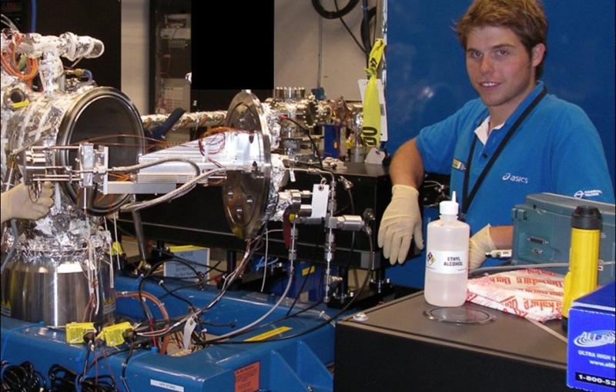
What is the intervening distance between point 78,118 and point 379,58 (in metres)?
1.50

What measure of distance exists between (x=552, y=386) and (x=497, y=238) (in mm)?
830

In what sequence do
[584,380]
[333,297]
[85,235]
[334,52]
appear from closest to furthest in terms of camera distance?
[584,380] → [85,235] → [333,297] → [334,52]

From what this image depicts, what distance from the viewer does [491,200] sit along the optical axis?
2115 millimetres

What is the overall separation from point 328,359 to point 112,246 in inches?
24.1

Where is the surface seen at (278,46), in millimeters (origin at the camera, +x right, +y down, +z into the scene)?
(-199, -1001, 5234)

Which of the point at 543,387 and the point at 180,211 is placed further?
the point at 180,211

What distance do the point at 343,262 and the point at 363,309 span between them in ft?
0.46

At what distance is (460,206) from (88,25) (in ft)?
6.11

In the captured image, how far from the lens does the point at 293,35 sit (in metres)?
5.21

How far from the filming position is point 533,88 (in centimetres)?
219

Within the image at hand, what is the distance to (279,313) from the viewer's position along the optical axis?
204 centimetres

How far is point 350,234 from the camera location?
2145 mm

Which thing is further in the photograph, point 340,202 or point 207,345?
point 340,202

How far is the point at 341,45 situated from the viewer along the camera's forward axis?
5.06m

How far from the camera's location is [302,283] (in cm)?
233

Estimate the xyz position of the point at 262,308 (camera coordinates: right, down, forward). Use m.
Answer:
(-0.12, 0.30, 2.07)

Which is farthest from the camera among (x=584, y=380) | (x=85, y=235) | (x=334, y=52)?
(x=334, y=52)

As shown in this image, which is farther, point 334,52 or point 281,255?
point 334,52

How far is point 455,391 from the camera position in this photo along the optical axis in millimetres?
1102

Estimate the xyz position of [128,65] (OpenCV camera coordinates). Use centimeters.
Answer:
(-111, -81, 486)

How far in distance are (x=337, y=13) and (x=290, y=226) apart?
11.2 feet

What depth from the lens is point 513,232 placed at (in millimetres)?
1362
